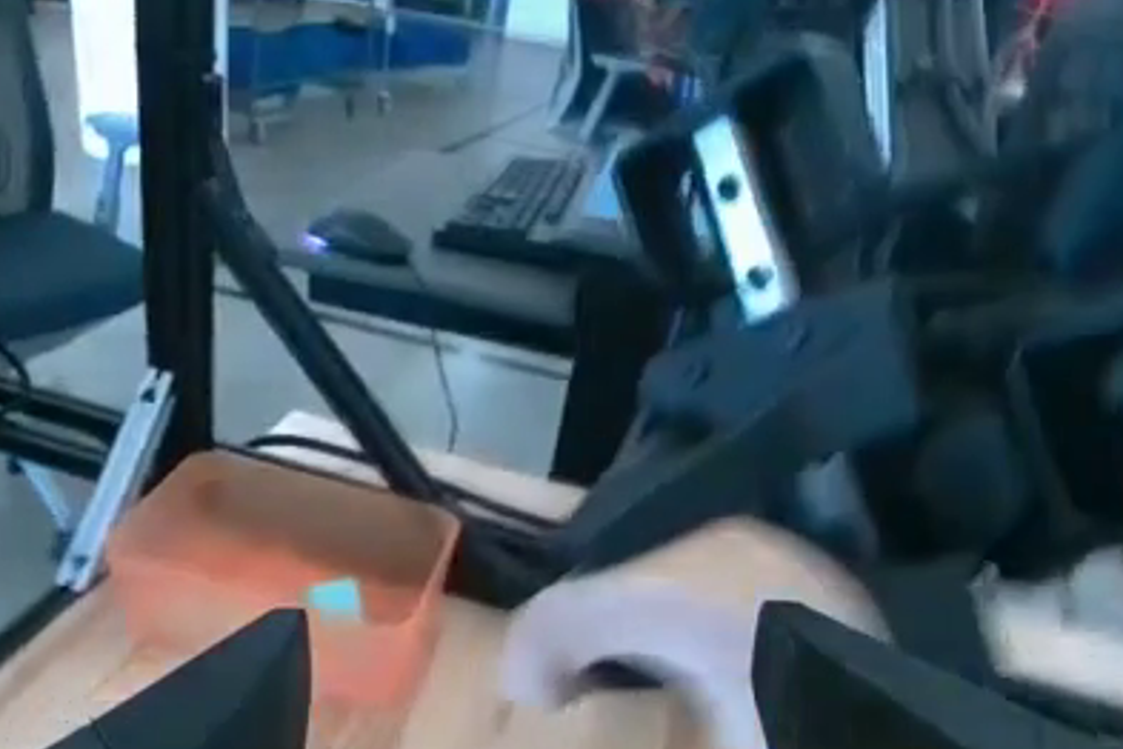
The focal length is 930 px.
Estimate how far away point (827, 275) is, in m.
0.198
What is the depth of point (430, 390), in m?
2.741
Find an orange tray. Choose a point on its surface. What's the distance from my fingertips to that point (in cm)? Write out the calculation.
Where the fingertips would meet: at (533, 647), depth ≈ 10.9 cm
Orange tray: at (252, 538), depth ≈ 62.6 cm
Ahead = object depth - fingertip depth = 62.6 - 10.9 = 51.7 cm
Right of the fingertips ≈ -13.9 cm
Down from the fingertips ≈ 1.4 cm
Distance = √(ahead² + right² + down²) = √(51.7² + (-13.9)² + 1.4²) = 53.6 cm
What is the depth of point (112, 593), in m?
0.588
